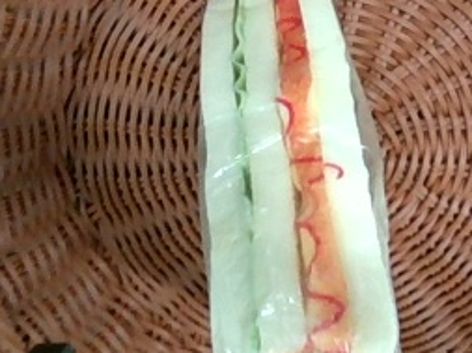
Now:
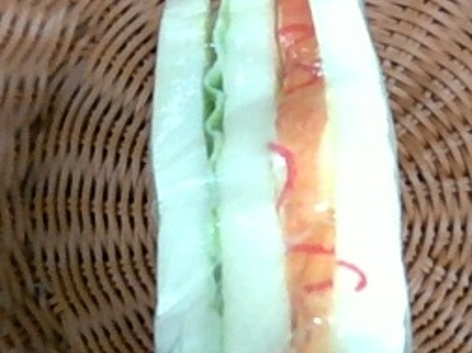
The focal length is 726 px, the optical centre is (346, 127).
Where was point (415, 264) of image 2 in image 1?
[411, 191]
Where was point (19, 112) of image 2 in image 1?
[63, 42]
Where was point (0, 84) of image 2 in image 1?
[48, 17]
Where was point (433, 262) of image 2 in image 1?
[428, 190]
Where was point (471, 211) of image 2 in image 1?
[463, 147]
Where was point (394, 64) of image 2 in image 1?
[401, 12]
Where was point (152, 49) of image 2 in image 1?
out of view
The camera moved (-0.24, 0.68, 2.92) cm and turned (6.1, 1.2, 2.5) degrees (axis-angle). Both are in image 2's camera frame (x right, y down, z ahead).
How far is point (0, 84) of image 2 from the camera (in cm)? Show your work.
In image 1: (48, 17)
Lens distortion: small
Without the rotation = (48, 17) rotated by (-6.1, -1.2, -2.5) degrees = (30, 108)
Parallax in x = 30 − 0 = 30 px
Pixels from centre = 30 − 346 = -316 px
Depth = (focal length × move right − pixels from centre × move ahead) / parallax = (726 × (-0.24) − (-316) × 2.92) / 30 = (-174.24 − (-922.72)) / 30 = 748.48 / 30 = 24.9 cm
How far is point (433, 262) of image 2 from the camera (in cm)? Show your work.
In image 1: (428, 190)
Lens distortion: small
Without the rotation = (428, 190) rotated by (-6.1, -1.2, -2.5) degrees = (418, 265)
Parallax in x = 418 − 433 = -15 px
Pixels from centre = 418 − 346 = 72 px
Depth = (focal length × move right − pixels from centre × move ahead) / parallax = (726 × (-0.24) − 72 × 2.92) / (-15) = (-174.24 − 210.24) / (-15) = -384.48 / (-15) = 25.6 cm
